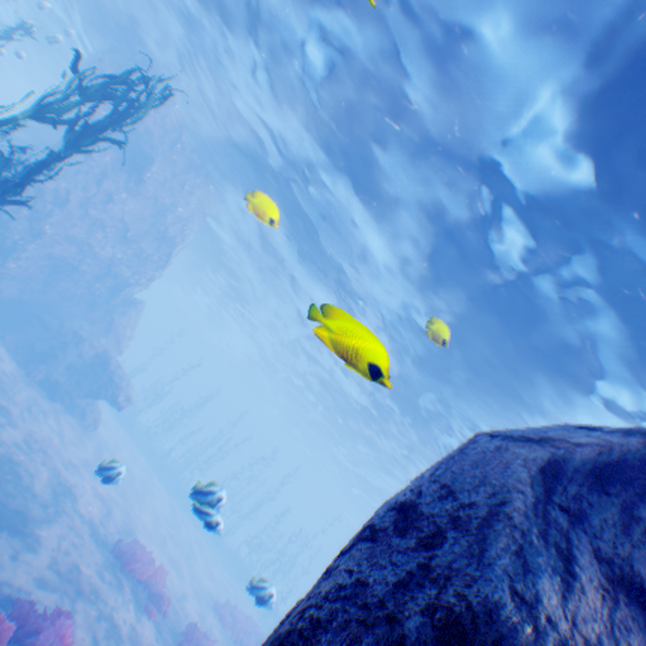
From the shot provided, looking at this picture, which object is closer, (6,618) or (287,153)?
(6,618)

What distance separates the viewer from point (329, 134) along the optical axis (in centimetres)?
1545

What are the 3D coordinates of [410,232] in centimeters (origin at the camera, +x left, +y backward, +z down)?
(-289, -1534, -301)

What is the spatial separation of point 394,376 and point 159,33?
63.0ft

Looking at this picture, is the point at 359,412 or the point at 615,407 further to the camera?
the point at 359,412

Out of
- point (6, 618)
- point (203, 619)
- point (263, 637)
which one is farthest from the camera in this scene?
point (263, 637)

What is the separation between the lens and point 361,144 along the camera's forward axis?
1449cm

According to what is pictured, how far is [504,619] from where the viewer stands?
227cm

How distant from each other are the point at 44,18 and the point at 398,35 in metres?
35.6

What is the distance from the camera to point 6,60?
60383 mm

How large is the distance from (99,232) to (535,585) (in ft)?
83.9

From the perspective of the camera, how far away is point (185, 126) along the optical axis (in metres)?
25.4

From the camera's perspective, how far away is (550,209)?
10537 millimetres

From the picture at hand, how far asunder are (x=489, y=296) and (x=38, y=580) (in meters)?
13.1

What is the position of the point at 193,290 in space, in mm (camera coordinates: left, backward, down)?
(15007, -56606, -3999)

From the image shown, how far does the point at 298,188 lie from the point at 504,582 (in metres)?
18.7

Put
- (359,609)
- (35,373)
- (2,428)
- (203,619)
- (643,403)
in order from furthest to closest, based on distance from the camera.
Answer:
1. (35,373)
2. (203,619)
3. (2,428)
4. (643,403)
5. (359,609)

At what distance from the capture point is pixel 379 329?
22.1 meters

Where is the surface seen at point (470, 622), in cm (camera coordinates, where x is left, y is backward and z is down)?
(-68, -228, 136)

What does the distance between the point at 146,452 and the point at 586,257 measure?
3693 centimetres

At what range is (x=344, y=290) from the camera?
73.6 feet

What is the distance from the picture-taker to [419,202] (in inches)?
552

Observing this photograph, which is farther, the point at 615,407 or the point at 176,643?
the point at 176,643
